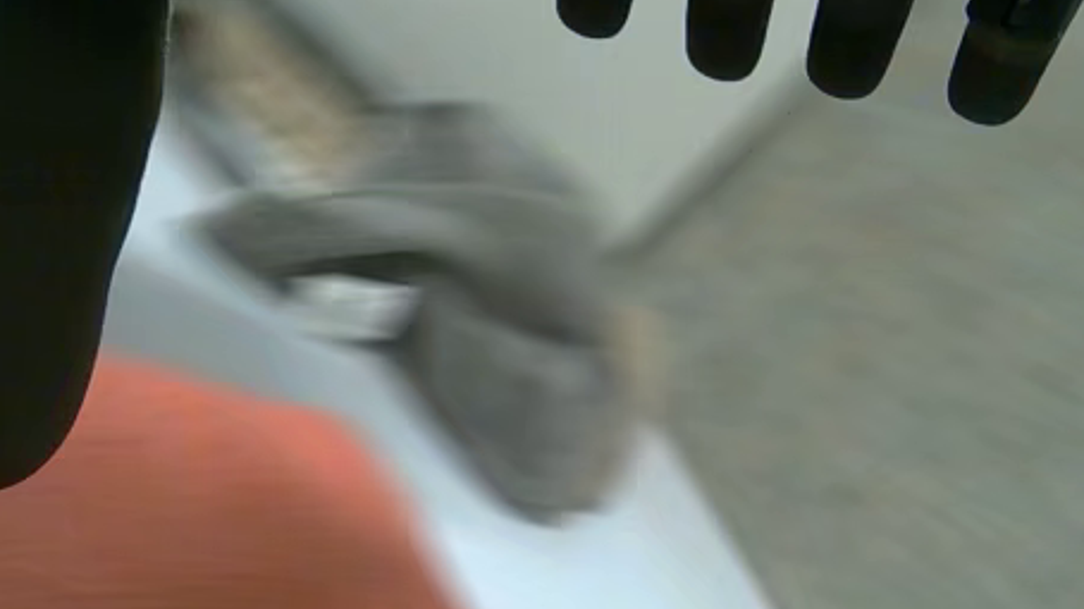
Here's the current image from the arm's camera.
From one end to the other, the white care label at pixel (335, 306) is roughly 5.9cm.
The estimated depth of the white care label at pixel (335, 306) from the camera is 43.6cm.
